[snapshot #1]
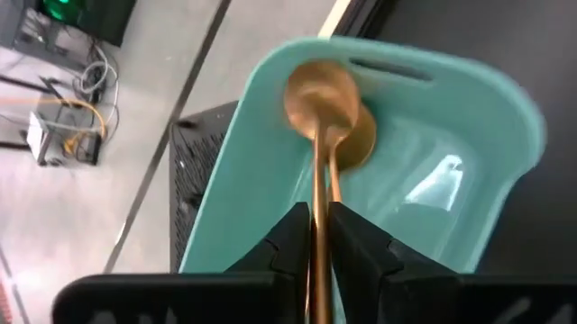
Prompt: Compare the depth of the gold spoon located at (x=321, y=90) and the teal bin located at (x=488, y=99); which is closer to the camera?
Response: the teal bin

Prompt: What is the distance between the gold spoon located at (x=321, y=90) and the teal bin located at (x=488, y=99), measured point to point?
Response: 81mm

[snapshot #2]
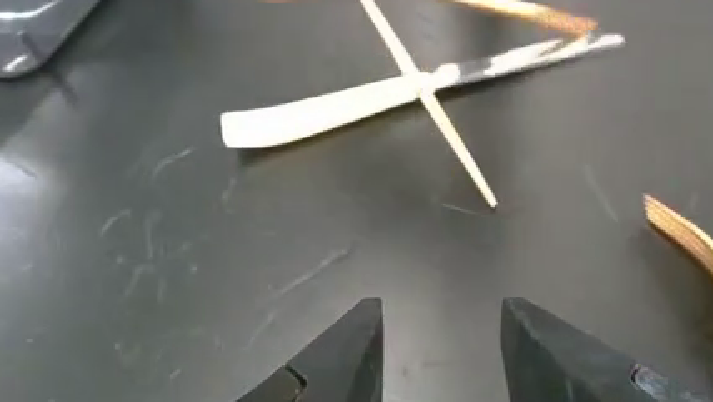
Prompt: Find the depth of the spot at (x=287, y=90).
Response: 310mm

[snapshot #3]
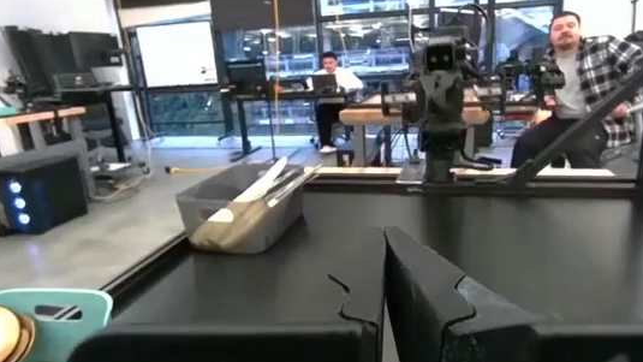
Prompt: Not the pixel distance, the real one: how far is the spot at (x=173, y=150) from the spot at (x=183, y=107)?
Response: 551mm

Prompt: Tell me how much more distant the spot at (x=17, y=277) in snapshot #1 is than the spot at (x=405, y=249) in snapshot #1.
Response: 2855mm

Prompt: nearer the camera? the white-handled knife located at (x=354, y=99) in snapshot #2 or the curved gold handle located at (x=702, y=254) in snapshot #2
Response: the curved gold handle

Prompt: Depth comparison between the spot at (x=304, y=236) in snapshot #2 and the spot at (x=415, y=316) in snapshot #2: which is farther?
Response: the spot at (x=304, y=236) in snapshot #2

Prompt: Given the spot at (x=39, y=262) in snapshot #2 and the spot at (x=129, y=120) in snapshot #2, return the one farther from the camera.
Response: the spot at (x=129, y=120) in snapshot #2

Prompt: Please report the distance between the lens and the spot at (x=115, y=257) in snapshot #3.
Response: 2444mm

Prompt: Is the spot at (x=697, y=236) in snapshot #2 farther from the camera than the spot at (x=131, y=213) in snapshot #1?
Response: no

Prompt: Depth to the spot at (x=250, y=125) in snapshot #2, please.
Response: 297mm

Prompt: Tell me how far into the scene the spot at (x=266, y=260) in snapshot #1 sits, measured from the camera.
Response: 63mm

